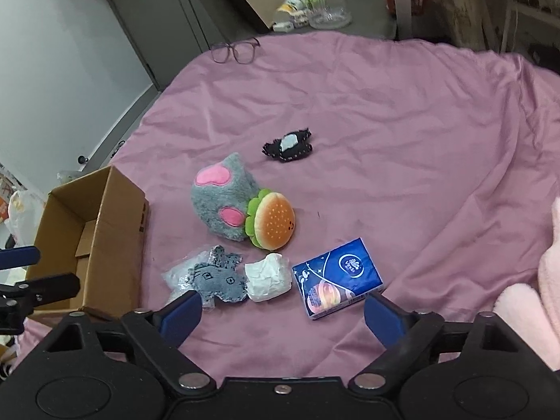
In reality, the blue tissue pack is seven centimetres wide.
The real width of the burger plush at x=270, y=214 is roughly five centimetres.
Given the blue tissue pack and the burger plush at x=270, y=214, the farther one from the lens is the burger plush.
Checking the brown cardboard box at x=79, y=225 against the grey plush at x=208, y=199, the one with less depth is the grey plush.
